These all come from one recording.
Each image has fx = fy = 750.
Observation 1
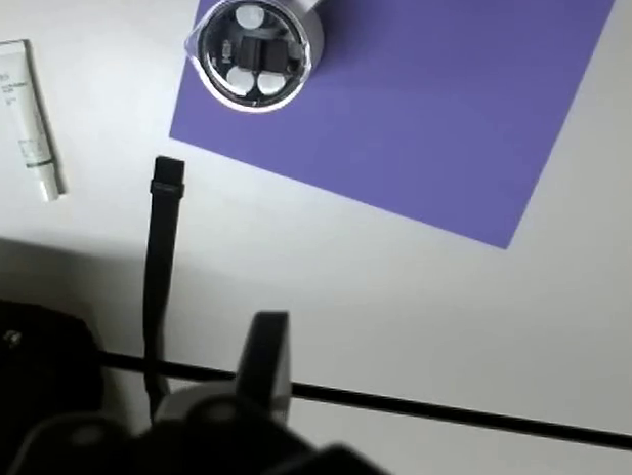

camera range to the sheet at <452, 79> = 0.643 m
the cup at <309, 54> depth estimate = 0.551 m
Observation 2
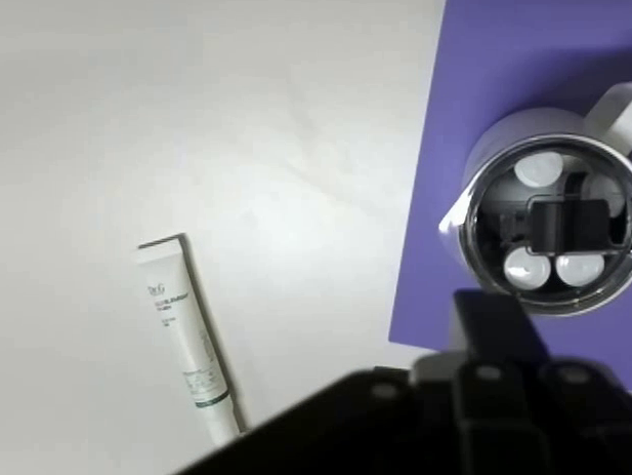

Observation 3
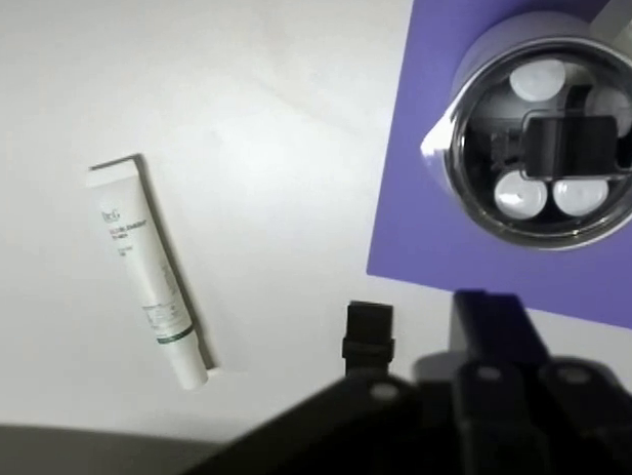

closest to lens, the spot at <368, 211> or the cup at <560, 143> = the cup at <560, 143>
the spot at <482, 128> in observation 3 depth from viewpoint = 0.294 m
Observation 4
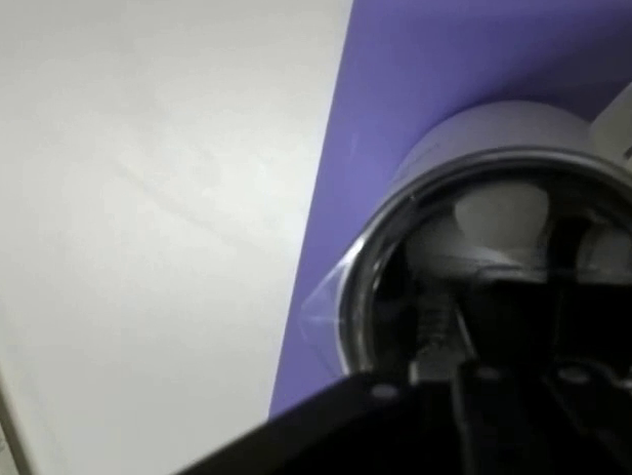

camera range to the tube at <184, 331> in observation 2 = 0.474 m
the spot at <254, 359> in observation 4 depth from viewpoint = 0.295 m
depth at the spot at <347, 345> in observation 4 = 0.173 m
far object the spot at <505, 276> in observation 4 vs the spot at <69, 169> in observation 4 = the spot at <69, 169> in observation 4
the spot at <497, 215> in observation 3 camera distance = 0.306 m
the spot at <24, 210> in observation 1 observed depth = 0.736 m
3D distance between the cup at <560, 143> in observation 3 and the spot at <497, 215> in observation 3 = 0.039 m
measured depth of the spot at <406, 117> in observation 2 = 0.424 m
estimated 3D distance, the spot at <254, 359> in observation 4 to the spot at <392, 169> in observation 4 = 0.094 m
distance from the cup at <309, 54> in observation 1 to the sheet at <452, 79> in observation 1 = 0.152 m
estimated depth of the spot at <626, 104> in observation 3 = 0.277 m
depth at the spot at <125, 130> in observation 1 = 0.694 m
